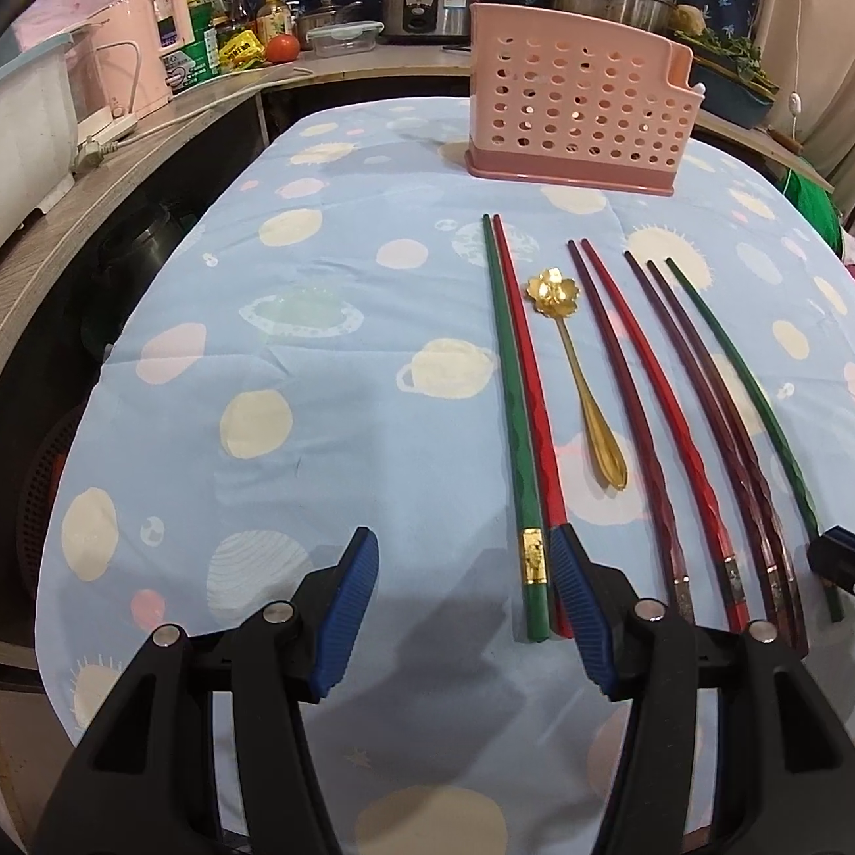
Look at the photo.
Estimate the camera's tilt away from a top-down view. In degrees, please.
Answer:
29°.
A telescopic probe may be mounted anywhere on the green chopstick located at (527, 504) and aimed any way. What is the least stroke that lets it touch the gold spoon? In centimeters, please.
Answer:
1.2 cm.
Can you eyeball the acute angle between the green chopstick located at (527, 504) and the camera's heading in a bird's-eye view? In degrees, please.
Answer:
4°.
